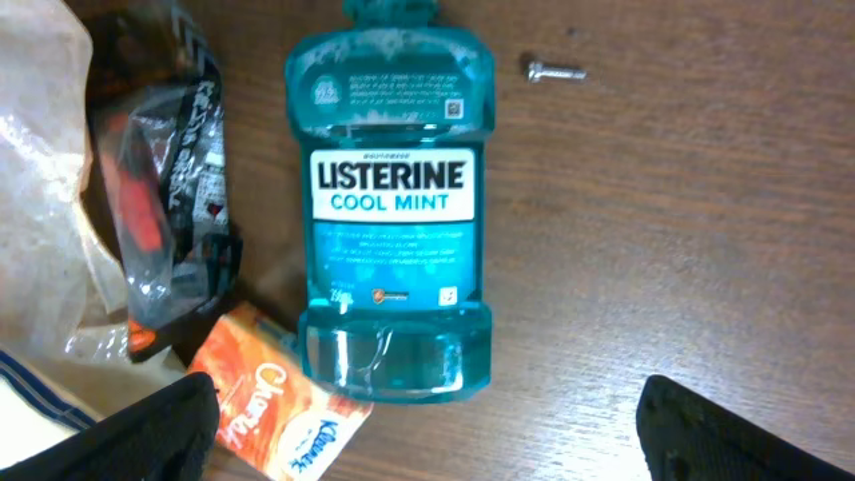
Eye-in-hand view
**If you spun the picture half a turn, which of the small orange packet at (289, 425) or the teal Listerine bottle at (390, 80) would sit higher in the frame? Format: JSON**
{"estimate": "the small orange packet"}

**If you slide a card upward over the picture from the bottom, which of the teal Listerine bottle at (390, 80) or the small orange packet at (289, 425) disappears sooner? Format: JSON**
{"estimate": "the small orange packet"}

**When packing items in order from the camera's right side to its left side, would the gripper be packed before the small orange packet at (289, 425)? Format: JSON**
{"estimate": "yes"}

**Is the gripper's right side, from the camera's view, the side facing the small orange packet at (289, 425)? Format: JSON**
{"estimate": "no"}

